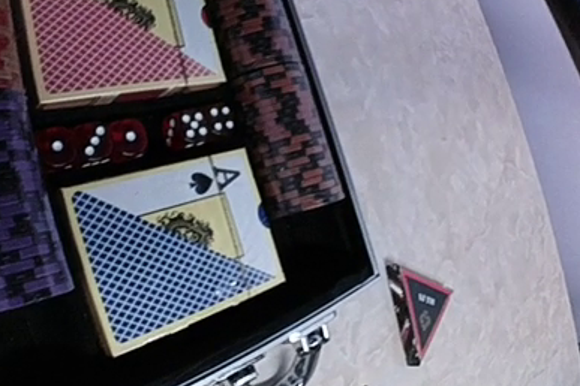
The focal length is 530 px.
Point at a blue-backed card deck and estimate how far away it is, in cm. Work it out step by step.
Position in the image: (174, 240)
Edges: (151, 169), (195, 320)
Apparent size = √((195 − 151)² + (320 − 169)²) = 157 px
Real size ≈ 6.3 cm
Depth = focal length × real size ÷ apparent size = 530 × 6.3 ÷ 157 = 21.3 cm
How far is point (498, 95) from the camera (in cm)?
52.3
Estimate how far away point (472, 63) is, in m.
0.501
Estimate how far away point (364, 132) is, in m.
0.349
